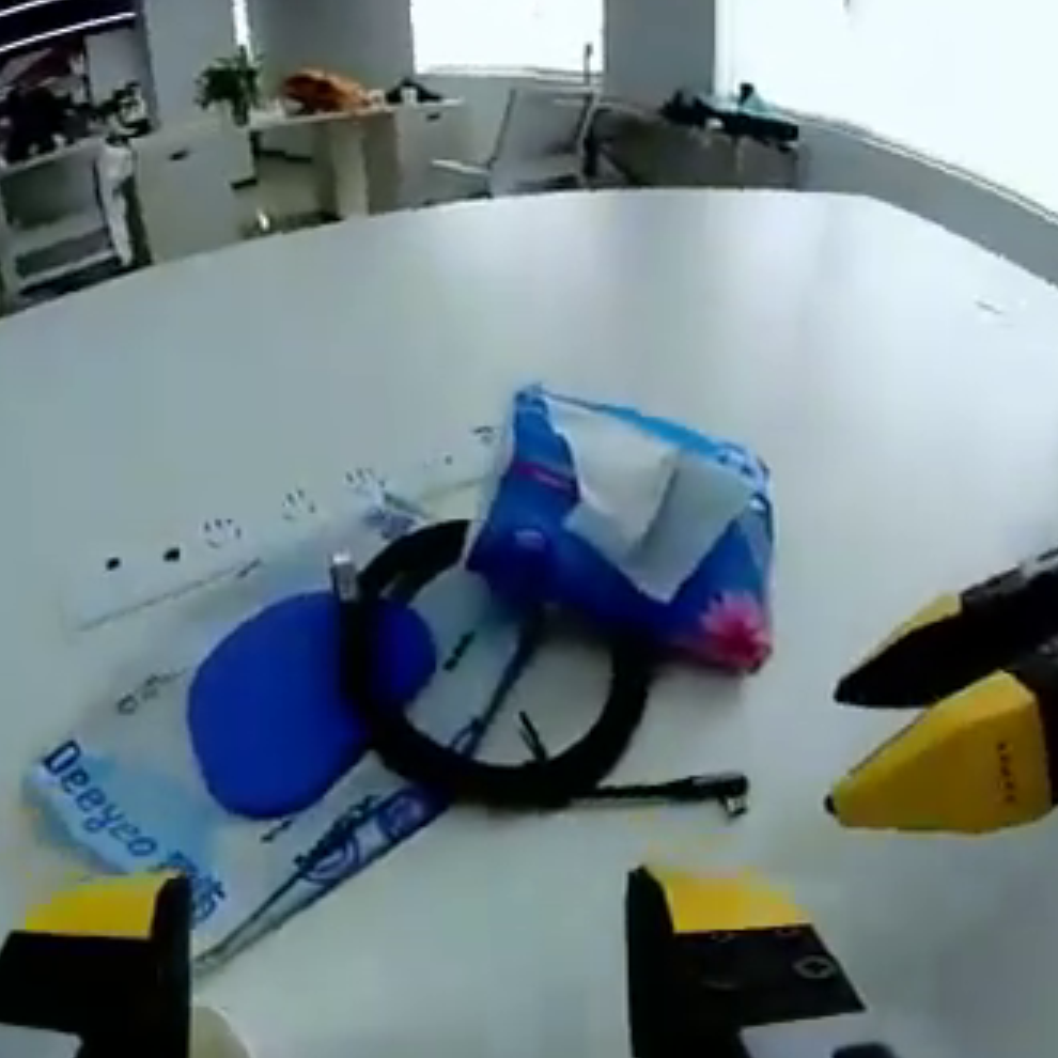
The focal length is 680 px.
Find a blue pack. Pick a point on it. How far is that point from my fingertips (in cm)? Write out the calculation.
Where the fingertips would meet: at (416, 823), depth ≈ 12.4 cm
Blue pack: at (623, 517), depth ≈ 26.1 cm
Forward = object depth - fingertip depth = 26.1 - 12.4 = 13.7 cm
Right of the fingertips ≈ 7.9 cm
Down from the fingertips ≈ -6.8 cm
Total distance = sqrt(forward^2 + right^2 + down^2) = sqrt(13.7^2 + 7.9^2 + (-6.8)^2) = 17.2 cm
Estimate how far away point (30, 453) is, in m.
0.436
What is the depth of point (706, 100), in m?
1.813
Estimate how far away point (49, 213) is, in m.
2.033
